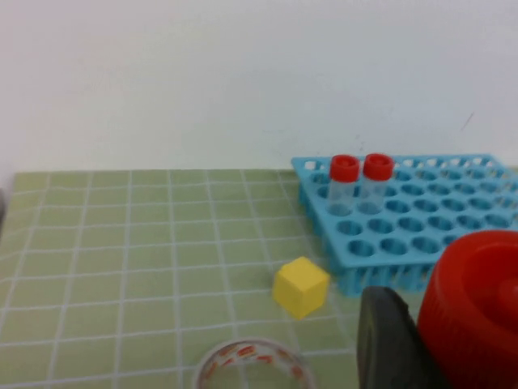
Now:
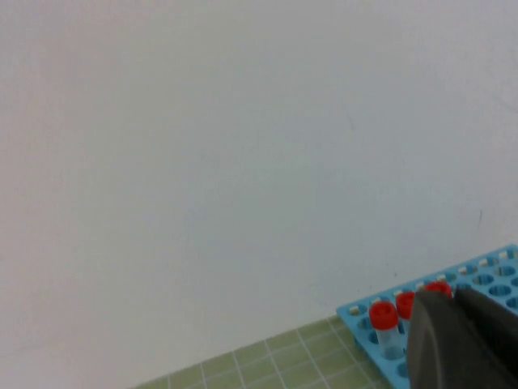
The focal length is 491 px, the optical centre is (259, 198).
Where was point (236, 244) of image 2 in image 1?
[207, 51]
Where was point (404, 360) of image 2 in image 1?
[347, 219]
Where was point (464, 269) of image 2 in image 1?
[434, 161]
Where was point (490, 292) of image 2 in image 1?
[454, 187]
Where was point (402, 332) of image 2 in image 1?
[356, 195]
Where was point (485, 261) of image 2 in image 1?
[458, 160]
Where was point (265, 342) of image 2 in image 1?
[206, 172]
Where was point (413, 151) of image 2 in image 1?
[436, 15]
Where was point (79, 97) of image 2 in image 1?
out of view
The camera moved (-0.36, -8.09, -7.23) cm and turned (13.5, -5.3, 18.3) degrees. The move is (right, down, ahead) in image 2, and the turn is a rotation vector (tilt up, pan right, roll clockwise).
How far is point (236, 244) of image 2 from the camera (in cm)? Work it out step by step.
Match in image 1: (207, 51)
Lens distortion: small
Corrected for the turn = (207, 51) rotated by (-13.5, 5.3, -18.3) degrees = (230, 185)
Shift in y = 185 − 244 = -59 px
Pixels from centre = 185 − 198 = -13 px
Depth = (focal length × move down − pixels from centre × move ahead) / shift = (491 × (-8.09) − (-13) × (-7.23)) / (-59) = (-3972.19 − 93.99) / (-59) = -4066.18 / (-59) = 68.9 cm
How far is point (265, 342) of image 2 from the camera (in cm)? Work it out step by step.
Match in image 1: (206, 172)
Lens distortion: small
Corrected for the turn = (206, 172) rotated by (-13.5, 5.3, -18.3) degrees = (264, 298)
Shift in y = 298 − 342 = -44 px
Pixels from centre = 298 − 198 = 100 px
Depth = (focal length × move down − pixels from centre × move ahead) / shift = (491 × (-8.09) − 100 × (-7.23)) / (-44) = (-3972.19 − (-723)) / (-44) = -3249.19 / (-44) = 73.8 cm
